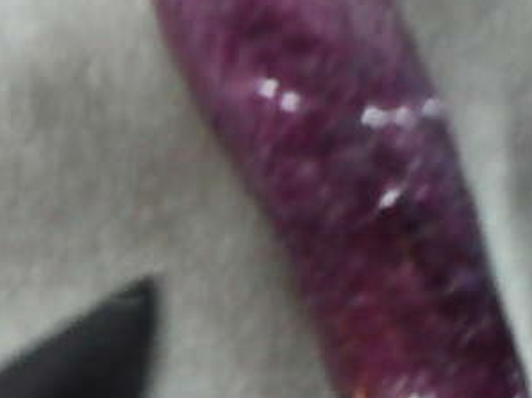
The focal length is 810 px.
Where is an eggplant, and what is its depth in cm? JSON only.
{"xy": [340, 188], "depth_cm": 13.0}
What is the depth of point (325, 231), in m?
0.132
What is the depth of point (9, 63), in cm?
16.1
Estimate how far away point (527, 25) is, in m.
0.171
